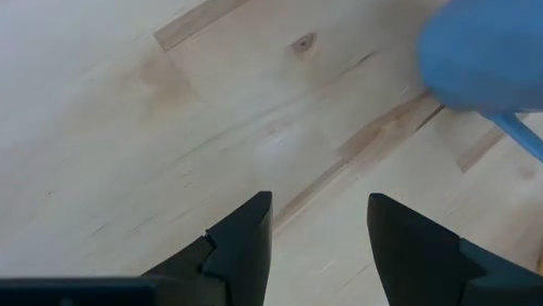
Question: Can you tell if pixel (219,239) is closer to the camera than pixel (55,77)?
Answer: yep

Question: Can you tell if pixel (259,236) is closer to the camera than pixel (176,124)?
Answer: yep

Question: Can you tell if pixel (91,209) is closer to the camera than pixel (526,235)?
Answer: yep

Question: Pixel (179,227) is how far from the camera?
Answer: approximately 19.1 cm

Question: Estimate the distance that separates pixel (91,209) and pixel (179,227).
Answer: approximately 4.5 cm

